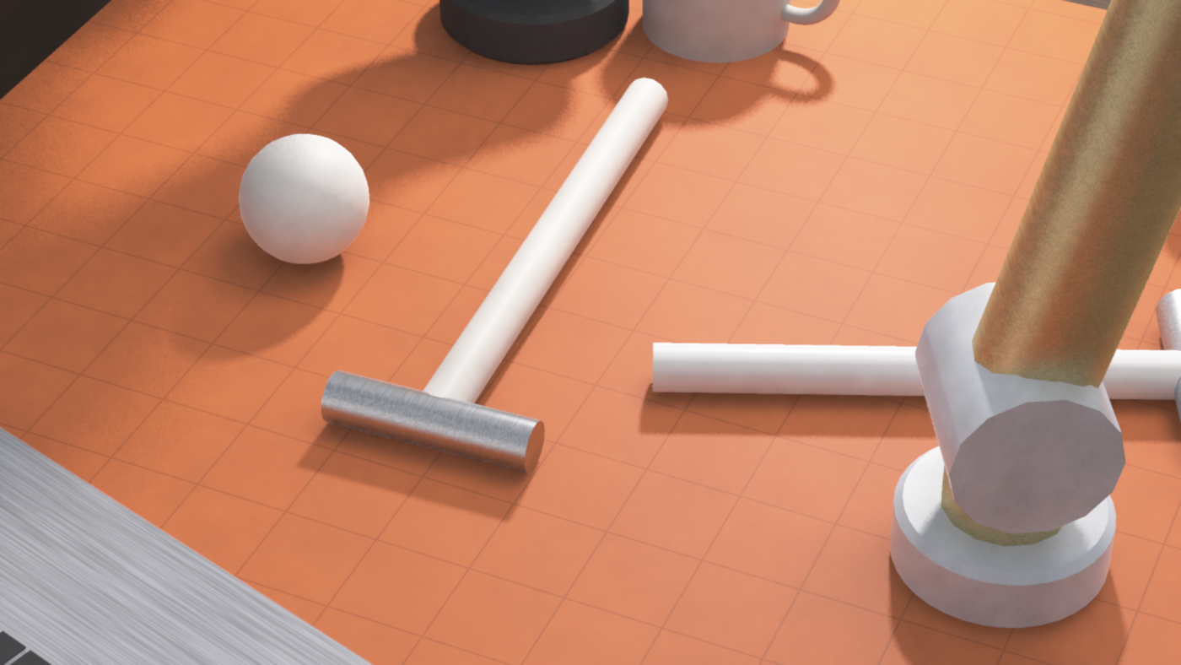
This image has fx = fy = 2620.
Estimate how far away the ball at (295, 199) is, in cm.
139.1
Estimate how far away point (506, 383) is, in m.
1.354
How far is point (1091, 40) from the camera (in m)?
1.610
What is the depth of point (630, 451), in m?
1.312
